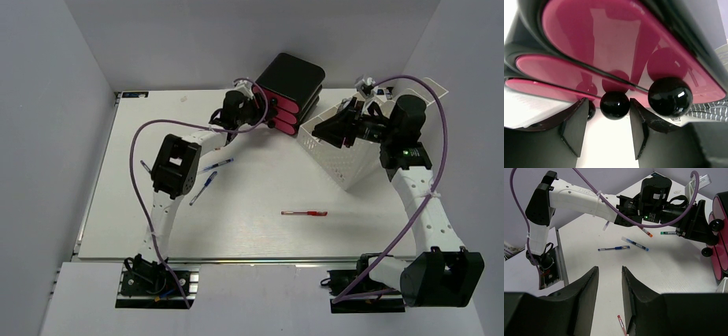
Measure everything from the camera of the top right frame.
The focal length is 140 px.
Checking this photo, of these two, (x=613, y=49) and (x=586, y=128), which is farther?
(x=586, y=128)

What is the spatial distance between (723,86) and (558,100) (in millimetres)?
191

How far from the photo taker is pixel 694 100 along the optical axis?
0.151 m

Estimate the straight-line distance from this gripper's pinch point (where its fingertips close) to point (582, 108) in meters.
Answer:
0.035

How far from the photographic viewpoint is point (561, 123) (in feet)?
0.258

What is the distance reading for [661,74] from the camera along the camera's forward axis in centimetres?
9.3

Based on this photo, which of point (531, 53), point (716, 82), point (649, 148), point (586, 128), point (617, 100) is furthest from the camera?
point (586, 128)

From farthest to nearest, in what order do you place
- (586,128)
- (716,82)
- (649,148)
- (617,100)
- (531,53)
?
(586,128)
(617,100)
(716,82)
(531,53)
(649,148)

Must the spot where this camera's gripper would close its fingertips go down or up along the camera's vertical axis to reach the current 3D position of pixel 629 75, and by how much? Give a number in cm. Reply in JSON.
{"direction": "up", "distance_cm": 2.4}

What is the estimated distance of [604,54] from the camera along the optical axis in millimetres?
76

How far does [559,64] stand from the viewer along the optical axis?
0.090 meters

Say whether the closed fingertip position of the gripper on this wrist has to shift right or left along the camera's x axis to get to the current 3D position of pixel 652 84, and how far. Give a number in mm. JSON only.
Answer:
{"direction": "right", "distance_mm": 34}

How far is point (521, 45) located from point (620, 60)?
0.194 ft

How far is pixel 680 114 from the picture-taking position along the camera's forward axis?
9.5 cm

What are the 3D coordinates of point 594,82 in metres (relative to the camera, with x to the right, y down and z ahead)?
(-0.016, -0.002, 0.118)

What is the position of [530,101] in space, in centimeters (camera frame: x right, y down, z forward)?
(-10.5, 2.0, 17.3)

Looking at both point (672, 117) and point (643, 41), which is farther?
point (672, 117)

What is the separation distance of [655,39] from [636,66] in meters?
0.026

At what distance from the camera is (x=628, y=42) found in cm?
6.4

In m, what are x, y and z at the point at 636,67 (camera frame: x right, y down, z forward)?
(0.015, -0.011, 0.086)

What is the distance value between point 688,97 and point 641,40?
0.180ft

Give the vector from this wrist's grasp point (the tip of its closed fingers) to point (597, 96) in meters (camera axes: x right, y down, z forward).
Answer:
(-0.013, -0.004, 0.009)

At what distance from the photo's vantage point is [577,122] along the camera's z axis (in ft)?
0.348

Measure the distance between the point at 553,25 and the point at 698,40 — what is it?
0.218ft

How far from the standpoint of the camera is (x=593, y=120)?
0.757 feet

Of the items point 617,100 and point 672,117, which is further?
point 617,100
